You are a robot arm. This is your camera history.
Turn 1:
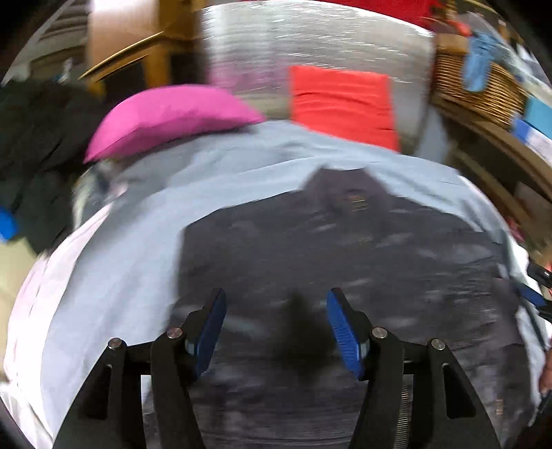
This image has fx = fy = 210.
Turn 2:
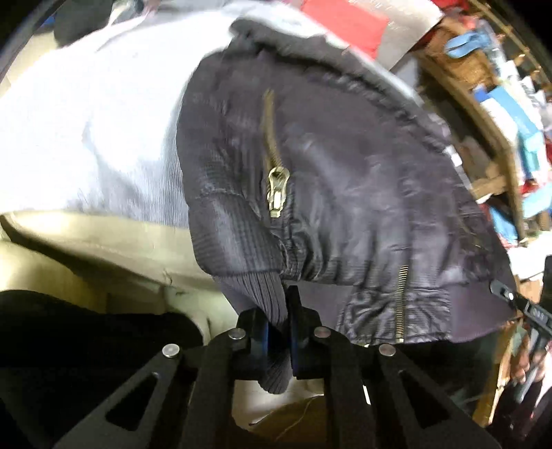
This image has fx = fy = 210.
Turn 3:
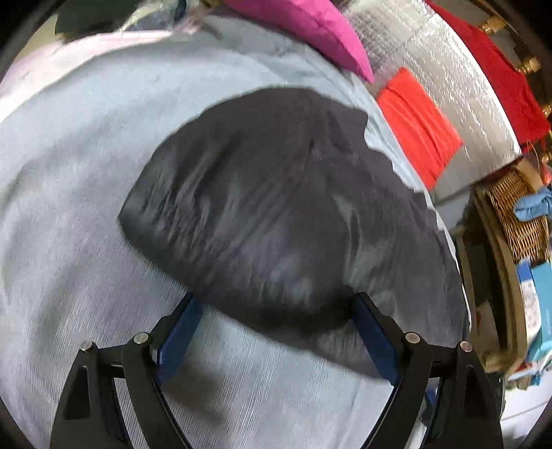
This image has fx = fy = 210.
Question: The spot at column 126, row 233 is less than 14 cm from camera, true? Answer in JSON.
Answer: {"result": true}

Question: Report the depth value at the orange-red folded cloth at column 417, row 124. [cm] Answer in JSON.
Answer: {"result_cm": 54.8}

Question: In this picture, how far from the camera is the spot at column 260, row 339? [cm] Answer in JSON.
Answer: {"result_cm": 11.0}

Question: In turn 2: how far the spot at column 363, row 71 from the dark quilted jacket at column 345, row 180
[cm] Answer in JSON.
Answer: {"result_cm": 26.9}

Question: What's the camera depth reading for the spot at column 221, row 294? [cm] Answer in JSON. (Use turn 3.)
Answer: {"result_cm": 10.0}

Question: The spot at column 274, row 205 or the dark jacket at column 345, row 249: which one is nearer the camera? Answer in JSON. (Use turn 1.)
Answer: {"result": "dark jacket at column 345, row 249"}

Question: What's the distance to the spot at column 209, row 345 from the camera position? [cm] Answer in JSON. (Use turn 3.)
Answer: {"result_cm": 9.5}

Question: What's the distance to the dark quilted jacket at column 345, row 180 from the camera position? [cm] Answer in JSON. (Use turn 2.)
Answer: {"result_cm": 21.5}

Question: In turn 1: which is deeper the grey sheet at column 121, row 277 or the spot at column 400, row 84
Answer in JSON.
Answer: {"result": "spot at column 400, row 84"}

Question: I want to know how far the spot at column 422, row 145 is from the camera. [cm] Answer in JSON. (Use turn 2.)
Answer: {"result_cm": 31.6}

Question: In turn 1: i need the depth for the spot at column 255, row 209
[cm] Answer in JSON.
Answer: {"result_cm": 31.1}

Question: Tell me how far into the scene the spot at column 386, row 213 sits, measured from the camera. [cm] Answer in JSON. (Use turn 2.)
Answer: {"result_cm": 24.0}

